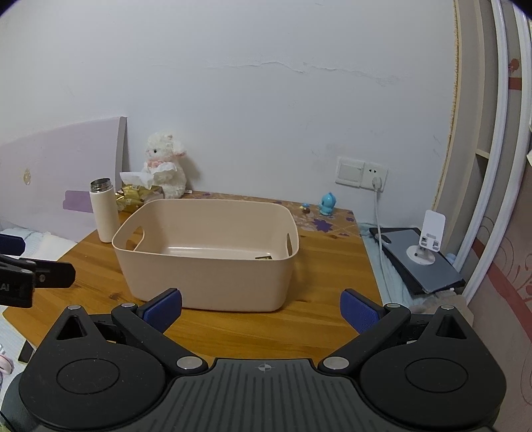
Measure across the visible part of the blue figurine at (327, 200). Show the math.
Physical size ≈ 7.3 cm
Edge pixels: (323, 214), (331, 192)
Size in the image = √((331 − 323)² + (214 − 192)²) = 23 px
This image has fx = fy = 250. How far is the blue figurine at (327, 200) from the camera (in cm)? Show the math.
Distance = focal length × physical size ÷ size in the image = 250 × 7.3 ÷ 23 = 79.3 cm
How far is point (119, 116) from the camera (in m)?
0.766
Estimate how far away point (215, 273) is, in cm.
33.5
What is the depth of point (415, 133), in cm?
65.3
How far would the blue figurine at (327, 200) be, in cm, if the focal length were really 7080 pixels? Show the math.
Distance = focal length × physical size ÷ size in the image = 7080 × 7.3 ÷ 23 = 2247.1 cm
